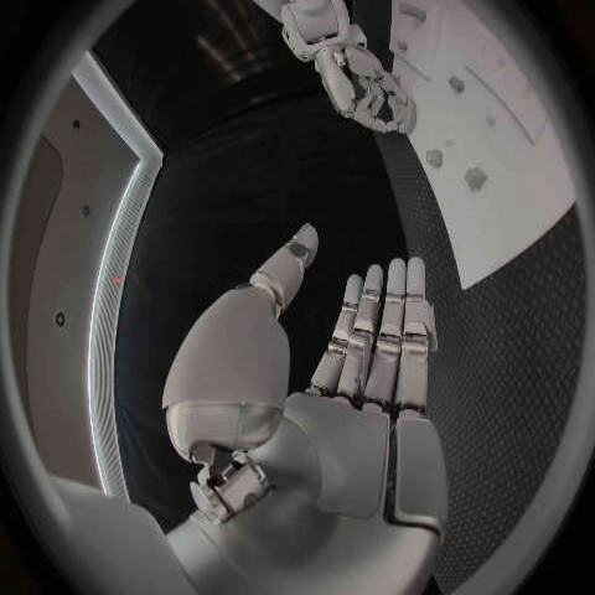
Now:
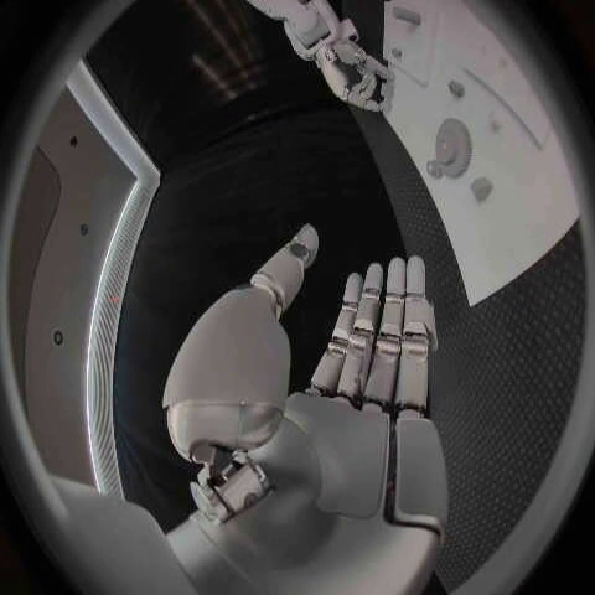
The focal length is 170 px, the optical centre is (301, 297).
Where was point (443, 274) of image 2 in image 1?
[439, 261]
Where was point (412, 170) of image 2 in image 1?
[413, 159]
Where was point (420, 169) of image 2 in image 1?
[421, 158]
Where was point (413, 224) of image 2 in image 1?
[413, 212]
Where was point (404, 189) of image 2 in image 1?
[405, 177]
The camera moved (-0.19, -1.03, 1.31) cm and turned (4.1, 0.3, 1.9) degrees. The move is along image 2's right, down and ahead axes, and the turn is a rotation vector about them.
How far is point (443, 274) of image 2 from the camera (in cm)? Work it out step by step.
Same point in image 1: (439, 261)
Lens distortion: too large to triangulate
Depth by eye ≈ 21.5 cm
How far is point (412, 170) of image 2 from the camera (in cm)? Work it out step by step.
Same point in image 1: (413, 159)
Lens distortion: too large to triangulate
Depth by eye ≈ 25.2 cm
